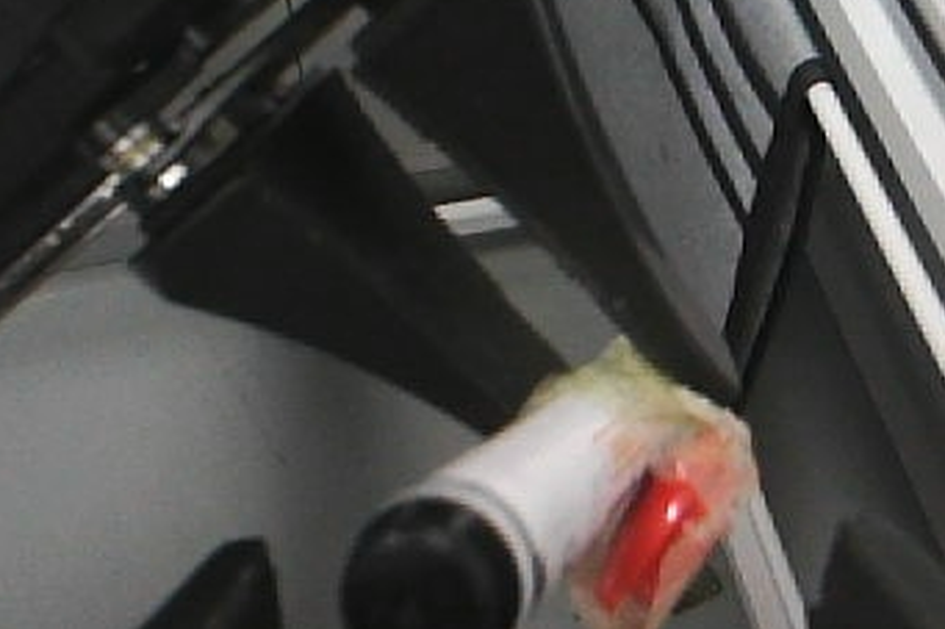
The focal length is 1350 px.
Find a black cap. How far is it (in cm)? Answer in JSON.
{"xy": [428, 594], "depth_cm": 11.1}
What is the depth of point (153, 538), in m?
1.236
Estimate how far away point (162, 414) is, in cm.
130.9
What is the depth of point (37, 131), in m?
0.162
